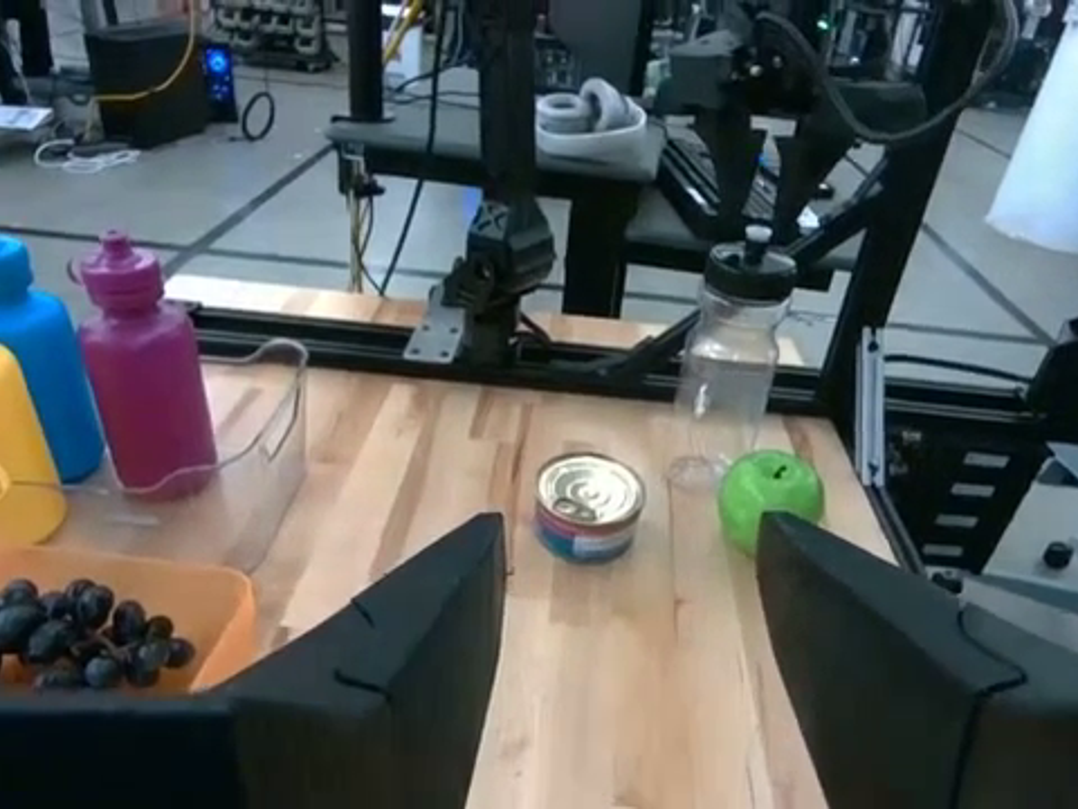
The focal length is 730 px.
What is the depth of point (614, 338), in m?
0.852
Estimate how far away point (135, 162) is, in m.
4.091
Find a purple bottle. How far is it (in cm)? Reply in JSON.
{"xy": [140, 338], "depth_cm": 49.3}
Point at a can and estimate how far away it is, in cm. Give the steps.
Position in the image: (589, 484)
Edges: (537, 508), (641, 508)
Size in the image = 641 - 537 = 104 px
Real size ≈ 7.6 cm
Depth = focal length · real size / size in the image = 730 · 7.6 / 104 = 53.3 cm
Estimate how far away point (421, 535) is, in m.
0.555
